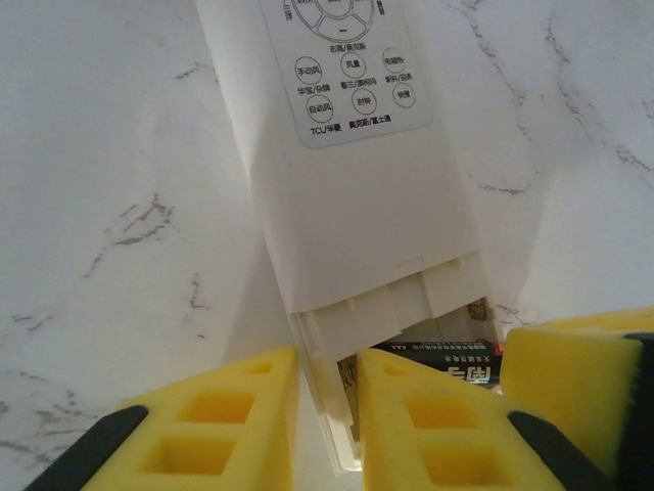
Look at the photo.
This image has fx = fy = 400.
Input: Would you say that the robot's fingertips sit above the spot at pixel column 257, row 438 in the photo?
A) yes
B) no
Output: A)
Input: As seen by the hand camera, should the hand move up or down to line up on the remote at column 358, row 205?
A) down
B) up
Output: B)
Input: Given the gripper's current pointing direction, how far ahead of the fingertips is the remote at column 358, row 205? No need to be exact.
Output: 12 millimeters
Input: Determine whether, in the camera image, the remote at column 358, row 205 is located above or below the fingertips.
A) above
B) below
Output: A)
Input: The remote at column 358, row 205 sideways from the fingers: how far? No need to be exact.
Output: 6 millimeters right
